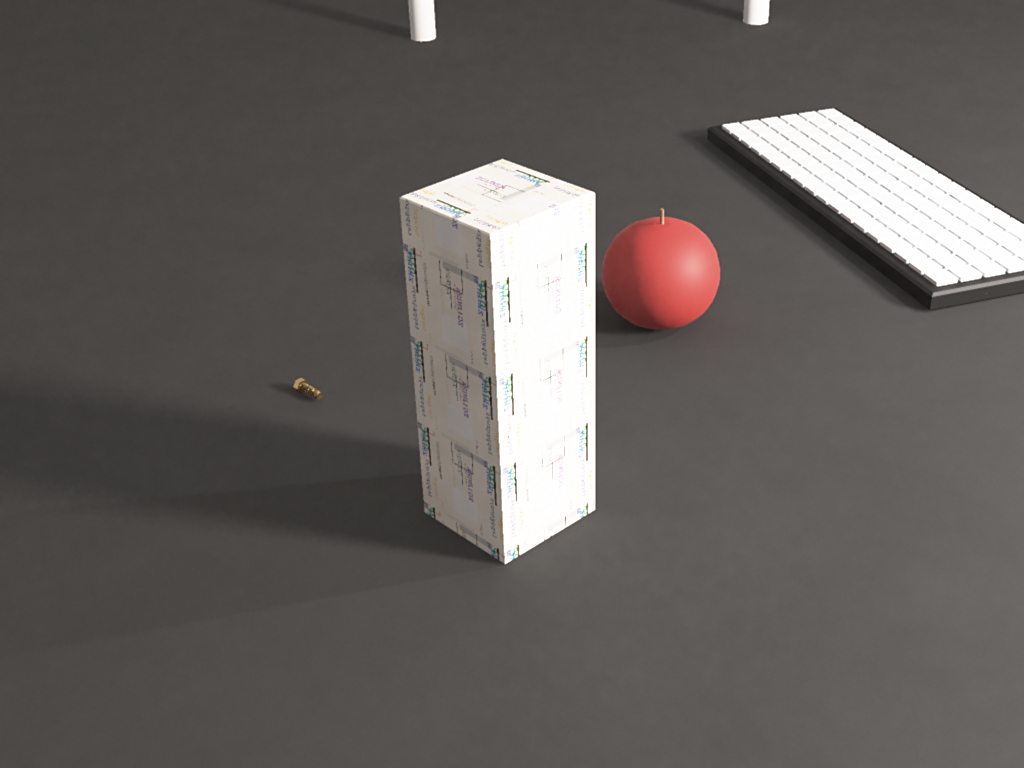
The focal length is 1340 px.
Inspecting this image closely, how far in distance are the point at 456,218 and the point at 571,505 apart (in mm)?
181

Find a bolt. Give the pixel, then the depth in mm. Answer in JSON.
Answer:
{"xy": [304, 387], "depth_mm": 844}

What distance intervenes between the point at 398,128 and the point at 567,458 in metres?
0.648

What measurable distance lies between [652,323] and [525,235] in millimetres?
283

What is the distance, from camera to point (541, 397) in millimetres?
664

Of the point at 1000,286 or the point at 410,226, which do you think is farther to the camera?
the point at 1000,286

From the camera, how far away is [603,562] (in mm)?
692

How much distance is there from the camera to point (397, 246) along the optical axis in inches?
40.77

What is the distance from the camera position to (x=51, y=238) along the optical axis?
1.070 meters

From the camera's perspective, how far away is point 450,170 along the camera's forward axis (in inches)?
46.00

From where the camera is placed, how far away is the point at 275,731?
596mm

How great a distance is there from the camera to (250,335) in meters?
0.918

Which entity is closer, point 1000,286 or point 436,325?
point 436,325

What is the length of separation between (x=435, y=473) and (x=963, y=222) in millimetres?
508

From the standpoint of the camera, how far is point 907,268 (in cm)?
94.2

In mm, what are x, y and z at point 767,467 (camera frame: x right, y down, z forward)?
(145, 47, 761)

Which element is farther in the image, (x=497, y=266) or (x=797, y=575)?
(x=797, y=575)

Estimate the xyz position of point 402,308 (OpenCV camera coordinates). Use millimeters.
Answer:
(-77, -53, 945)
